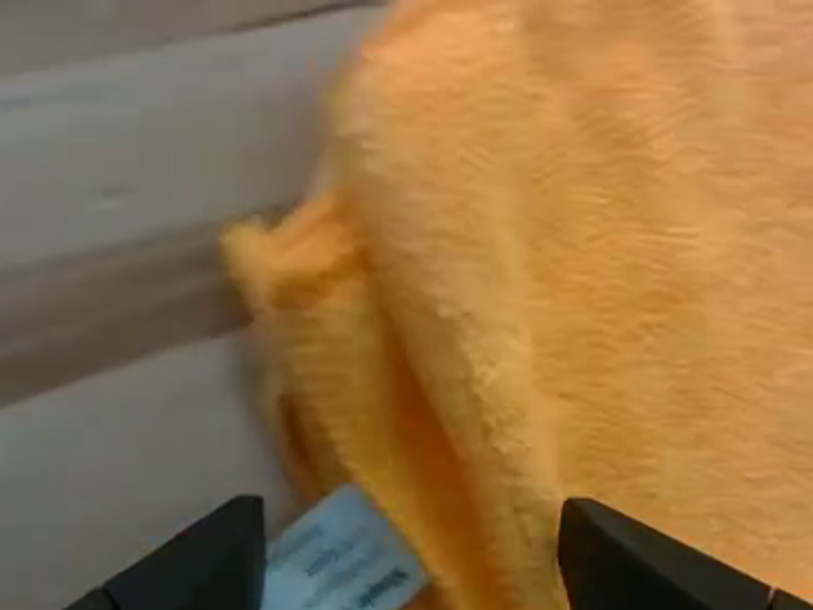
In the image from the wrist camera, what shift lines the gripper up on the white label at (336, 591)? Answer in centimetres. Left by 1.3 cm / down by 0.7 cm
